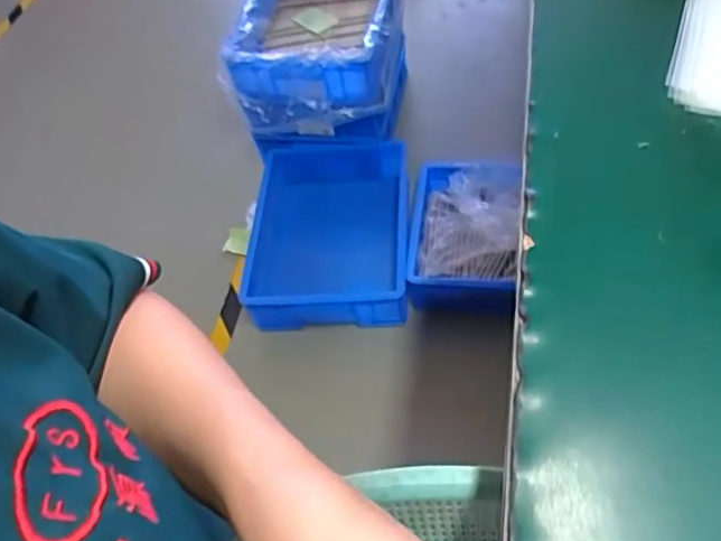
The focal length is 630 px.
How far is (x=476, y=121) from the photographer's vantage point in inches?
68.17

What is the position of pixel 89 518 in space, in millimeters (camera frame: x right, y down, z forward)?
(-81, 74, 199)

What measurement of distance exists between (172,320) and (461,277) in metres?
0.80

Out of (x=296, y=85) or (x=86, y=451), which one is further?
(x=296, y=85)

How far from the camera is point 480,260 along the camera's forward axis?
1.14 meters

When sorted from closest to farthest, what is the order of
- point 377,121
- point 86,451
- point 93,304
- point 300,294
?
point 86,451 → point 93,304 → point 300,294 → point 377,121

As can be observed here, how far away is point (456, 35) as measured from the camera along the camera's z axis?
5.417 feet

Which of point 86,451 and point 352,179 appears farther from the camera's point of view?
point 352,179

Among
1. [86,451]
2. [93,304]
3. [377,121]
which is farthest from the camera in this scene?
[377,121]

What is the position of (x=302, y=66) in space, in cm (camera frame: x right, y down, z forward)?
(-10.0, -37.0, 114.8)

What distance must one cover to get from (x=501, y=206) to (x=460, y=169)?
0.12 metres

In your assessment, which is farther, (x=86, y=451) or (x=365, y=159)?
(x=365, y=159)

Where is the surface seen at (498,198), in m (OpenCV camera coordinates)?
(0.257, -0.133, 1.145)

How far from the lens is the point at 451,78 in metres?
1.75

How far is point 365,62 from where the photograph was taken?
1.16 meters

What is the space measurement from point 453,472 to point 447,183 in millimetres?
935

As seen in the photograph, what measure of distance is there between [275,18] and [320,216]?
41.3 centimetres

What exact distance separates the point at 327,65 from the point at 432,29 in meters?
0.66

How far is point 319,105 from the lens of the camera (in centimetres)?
123.0

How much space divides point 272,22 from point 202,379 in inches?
45.26

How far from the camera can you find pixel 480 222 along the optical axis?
1136mm

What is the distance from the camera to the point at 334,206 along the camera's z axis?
1.35 meters

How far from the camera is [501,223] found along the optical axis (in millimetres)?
1140
